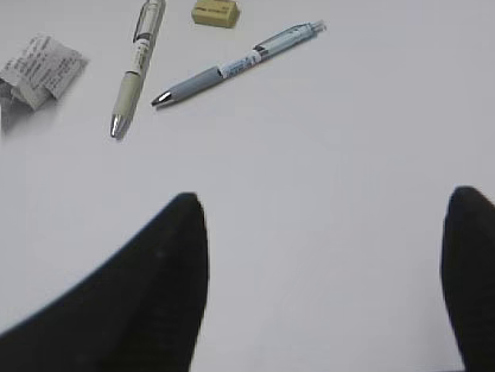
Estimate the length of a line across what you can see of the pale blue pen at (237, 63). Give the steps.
True span ≈ 14.3 cm
Endpoints: (154, 105), (323, 22)
Span in the image = √((323 − 154)² + (105 − 22)²) = 188 px
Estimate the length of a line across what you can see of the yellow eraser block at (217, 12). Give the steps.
True span ≈ 3.5 cm
Endpoints: (194, 9), (238, 15)
Span in the image = √((238 − 194)² + (15 − 9)²) = 44 px
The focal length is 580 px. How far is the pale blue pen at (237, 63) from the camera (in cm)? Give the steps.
Distance = focal length × true span / span in the image = 580 × 14.3 / 188 = 44.1 cm
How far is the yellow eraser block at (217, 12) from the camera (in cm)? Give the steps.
Distance = focal length × true span / span in the image = 580 × 3.5 / 44 = 46.1 cm
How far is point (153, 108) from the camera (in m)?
0.422
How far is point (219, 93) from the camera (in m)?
0.427
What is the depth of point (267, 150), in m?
0.398
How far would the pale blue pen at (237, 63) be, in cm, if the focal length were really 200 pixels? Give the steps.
Distance = focal length × true span / span in the image = 200 × 14.3 / 188 = 15.2 cm
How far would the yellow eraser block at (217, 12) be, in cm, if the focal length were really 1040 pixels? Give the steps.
Distance = focal length × true span / span in the image = 1040 × 3.5 / 44 = 82.7 cm
